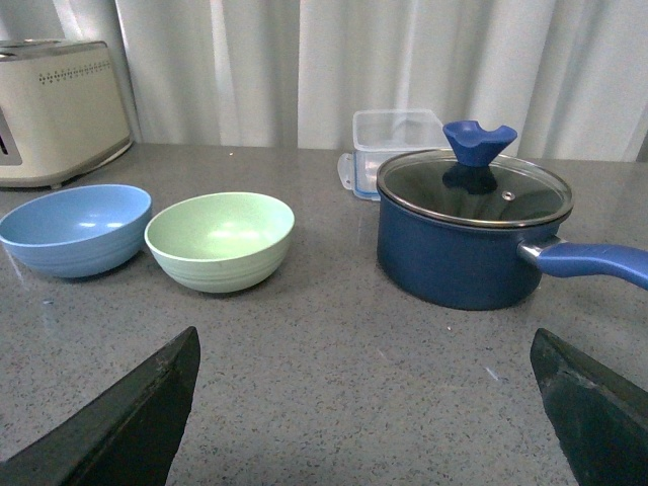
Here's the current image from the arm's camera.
[INFO] foreground pick, the green bowl at (221,242) vs the cream toaster: The green bowl
[INFO] measured depth of the blue bowl at (99,240): 343 millimetres
[INFO] estimated width of the green bowl at (221,242): 120 millimetres
